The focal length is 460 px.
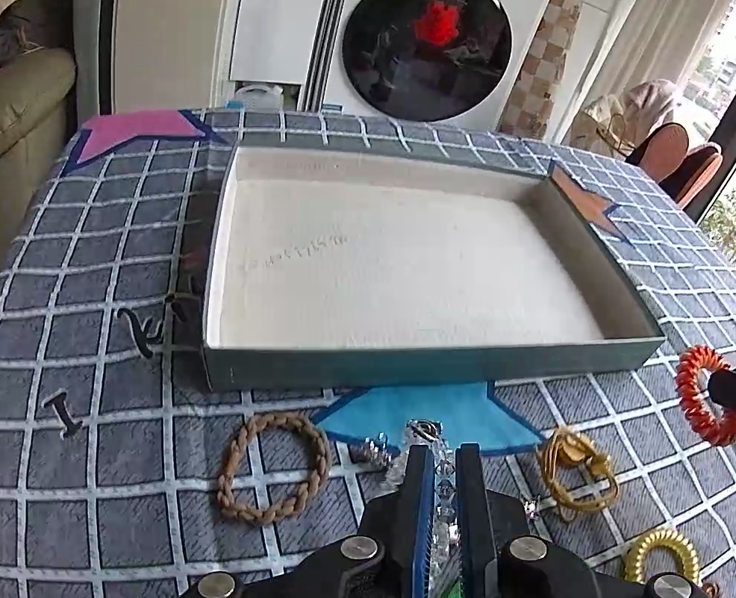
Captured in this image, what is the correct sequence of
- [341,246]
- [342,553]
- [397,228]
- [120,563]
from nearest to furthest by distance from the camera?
[342,553]
[120,563]
[341,246]
[397,228]

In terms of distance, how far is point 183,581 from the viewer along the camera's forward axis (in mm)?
165

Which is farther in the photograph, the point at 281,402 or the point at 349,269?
the point at 349,269

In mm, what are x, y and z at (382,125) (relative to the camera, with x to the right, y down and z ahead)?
(12, -203, 512)

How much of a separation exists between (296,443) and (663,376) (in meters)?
0.282

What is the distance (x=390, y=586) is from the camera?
67mm

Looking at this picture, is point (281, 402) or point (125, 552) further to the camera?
point (281, 402)

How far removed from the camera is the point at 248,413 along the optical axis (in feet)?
0.761

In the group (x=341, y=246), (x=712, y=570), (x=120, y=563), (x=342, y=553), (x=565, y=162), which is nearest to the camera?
(x=342, y=553)

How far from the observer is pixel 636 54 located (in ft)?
3.478

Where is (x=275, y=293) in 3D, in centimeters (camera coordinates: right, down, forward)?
(-6.0, -0.4, 29.4)

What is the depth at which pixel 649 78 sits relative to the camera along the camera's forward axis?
1057mm

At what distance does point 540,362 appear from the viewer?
0.868 ft

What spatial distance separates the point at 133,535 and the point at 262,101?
4.358ft

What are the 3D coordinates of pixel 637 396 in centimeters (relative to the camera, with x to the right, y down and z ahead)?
(19.3, 6.9, 28.7)

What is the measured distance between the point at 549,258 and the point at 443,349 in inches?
7.85

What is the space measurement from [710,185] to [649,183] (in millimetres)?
731

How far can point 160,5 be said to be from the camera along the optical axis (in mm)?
783

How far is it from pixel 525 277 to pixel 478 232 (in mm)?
59

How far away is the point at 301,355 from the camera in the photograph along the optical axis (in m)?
0.222

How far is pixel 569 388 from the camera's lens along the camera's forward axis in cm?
28.2

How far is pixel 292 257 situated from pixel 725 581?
37.0 cm

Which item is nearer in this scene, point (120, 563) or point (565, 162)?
point (120, 563)
